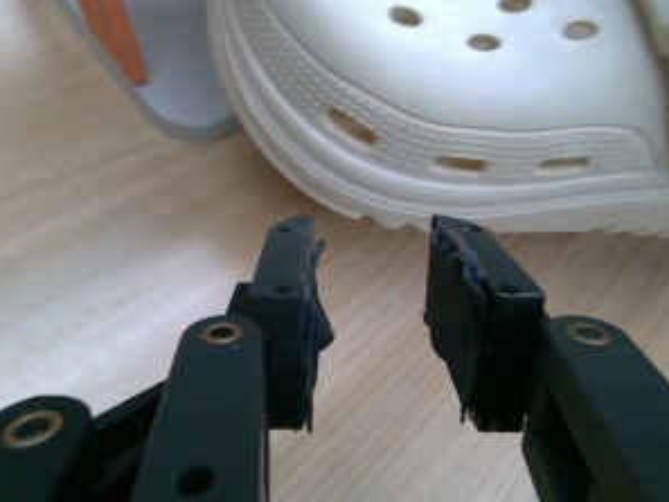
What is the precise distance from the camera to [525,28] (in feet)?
0.528

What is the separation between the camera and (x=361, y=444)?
191mm

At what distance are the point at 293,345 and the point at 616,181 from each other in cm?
15.7

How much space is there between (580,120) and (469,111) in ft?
0.126

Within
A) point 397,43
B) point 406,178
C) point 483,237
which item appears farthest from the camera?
point 406,178

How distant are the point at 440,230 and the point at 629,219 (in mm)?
136

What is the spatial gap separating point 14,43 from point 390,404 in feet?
0.733

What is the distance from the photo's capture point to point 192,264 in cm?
19.6

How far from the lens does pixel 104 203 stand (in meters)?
0.194

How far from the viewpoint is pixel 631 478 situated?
1.97 inches

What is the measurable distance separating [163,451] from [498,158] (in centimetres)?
15.1

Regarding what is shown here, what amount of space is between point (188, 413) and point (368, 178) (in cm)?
12.9

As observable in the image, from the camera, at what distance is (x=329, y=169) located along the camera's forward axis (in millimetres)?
177

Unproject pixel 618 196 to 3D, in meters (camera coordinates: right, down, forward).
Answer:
(0.108, -0.021, 0.188)

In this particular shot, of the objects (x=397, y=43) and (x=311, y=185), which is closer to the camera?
(x=397, y=43)

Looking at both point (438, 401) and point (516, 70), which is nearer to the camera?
point (516, 70)

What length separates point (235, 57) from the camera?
0.561ft

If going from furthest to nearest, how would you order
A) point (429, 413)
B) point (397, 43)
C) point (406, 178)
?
point (429, 413), point (406, 178), point (397, 43)

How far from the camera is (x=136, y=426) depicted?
0.068 metres

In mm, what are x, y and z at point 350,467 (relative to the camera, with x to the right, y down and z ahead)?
(6, 83, 186)

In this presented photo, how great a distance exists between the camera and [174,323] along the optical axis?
0.608 feet

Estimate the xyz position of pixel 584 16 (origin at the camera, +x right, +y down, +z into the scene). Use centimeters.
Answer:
(8.1, -7.6, 16.0)
